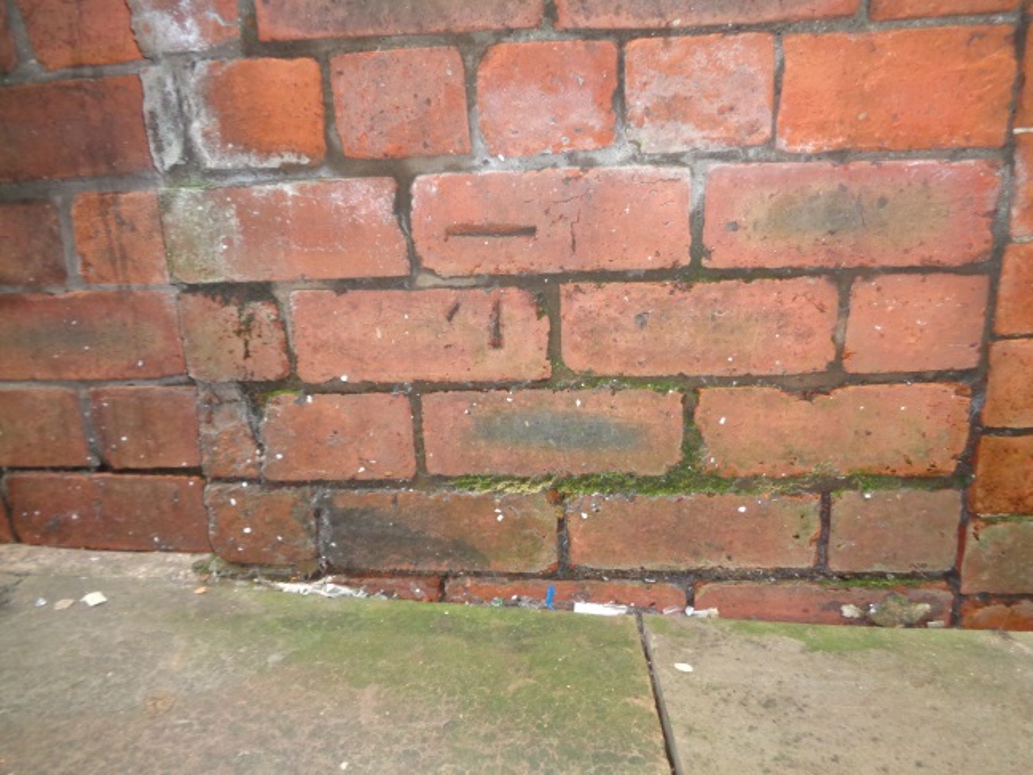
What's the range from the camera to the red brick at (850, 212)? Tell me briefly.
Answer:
I'd say 0.581 metres.
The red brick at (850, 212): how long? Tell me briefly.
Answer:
around 0.228 metres
